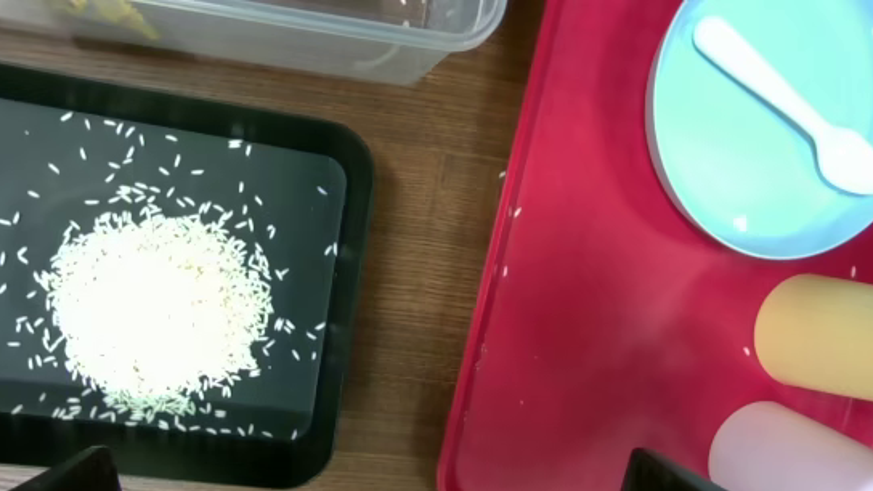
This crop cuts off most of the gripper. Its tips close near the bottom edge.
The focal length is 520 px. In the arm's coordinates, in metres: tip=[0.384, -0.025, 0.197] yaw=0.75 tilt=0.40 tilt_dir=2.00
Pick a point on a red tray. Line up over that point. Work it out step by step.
Red tray: at (610, 366)
Spot straight below the gripper: (325, 320)
Offset right in the image ≈ 0.179 m
Offset up in the image ≈ -0.033 m
Image right, in the arm's axes = (cos(yaw), sin(yaw)) = (cos(0.75), sin(0.75)) = (0.732, 0.682)
Image up, in the arm's axes = (-sin(yaw), cos(yaw)) = (-0.682, 0.732)
Move = offset right × image right + offset up × image up = 0.179 × (0.732, 0.682) + (-0.033) × (-0.682, 0.732) = (0.154, 0.098) m
New position = tip + move = (0.384, -0.025) + (0.154, 0.098) = (0.538, 0.073) m
Distance to move = √(0.154² + 0.098²) = 0.183 m
Lined up before the move (within 0.02 m)? 0.183 ≥ 0.02, so no
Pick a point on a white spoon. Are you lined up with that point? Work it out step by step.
White spoon: at (849, 161)
Spot straight below the gripper: (325, 320)
Offset right in the image ≈ 0.328 m
Offset up in the image ≈ 0.097 m
Image right, in the arm's axes = (cos(yaw), sin(yaw)) = (cos(0.75), sin(0.75)) = (0.732, 0.682)
Image up, in the arm's axes = (-sin(yaw), cos(yaw)) = (-0.682, 0.732)
Move = offset right × image right + offset up × image up = 0.328 × (0.732, 0.682) + 0.097 × (-0.682, 0.732) = (0.174, 0.295) m
New position = tip + move = (0.384, -0.025) + (0.174, 0.295) = (0.558, 0.270) m
Distance to move = √(0.174² + 0.295²) = 0.342 m
Lined up (within 0.02 m)? 0.342 ≥ 0.02, so no
